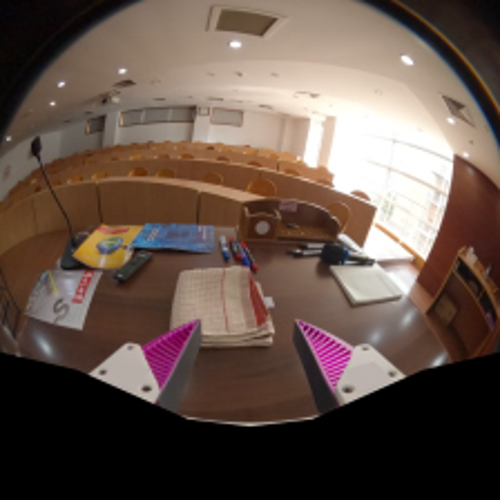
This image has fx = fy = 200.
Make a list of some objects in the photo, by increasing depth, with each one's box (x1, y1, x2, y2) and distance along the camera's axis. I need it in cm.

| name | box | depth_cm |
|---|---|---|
| folded beige cloth | [170, 266, 275, 346] | 39.3 |
| black remote control | [114, 250, 152, 283] | 48.2 |
| yellow book | [74, 225, 143, 270] | 52.1 |
| white notebook | [330, 263, 402, 306] | 55.2 |
| blue book | [132, 223, 214, 252] | 63.0 |
| black microphone | [321, 243, 375, 266] | 63.8 |
| wooden desk organizer | [239, 199, 339, 241] | 66.8 |
| wooden chair | [326, 201, 350, 232] | 214.0 |
| wooden chair | [201, 172, 223, 185] | 250.9 |
| wooden chair | [246, 179, 277, 196] | 258.9 |
| wooden chair | [154, 167, 176, 179] | 267.6 |

